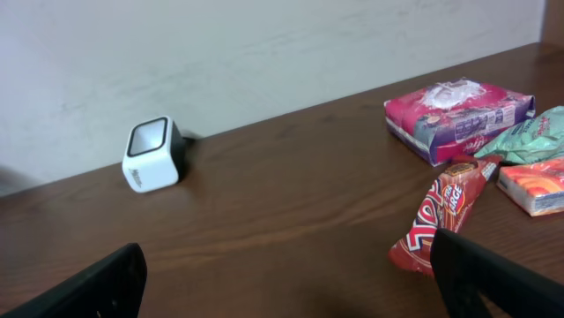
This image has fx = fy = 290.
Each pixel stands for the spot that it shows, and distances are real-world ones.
How far would I have to move to get from pixel [140, 178] to pixel [488, 290] in a straight line? -> 49.1 cm
Compute the depth of pixel [372, 290] in camera coordinates. -> 24.8 cm
I'm trying to figure out if pixel [422, 31] or pixel [278, 242] is closer to the camera. Which? -> pixel [278, 242]
How far back from the lens is pixel [224, 90]? -> 56.7 cm
Looking at this photo, what's the depth of pixel [488, 290]? -> 6.6 cm
Estimate depth: pixel [140, 178]. -> 47.1 cm
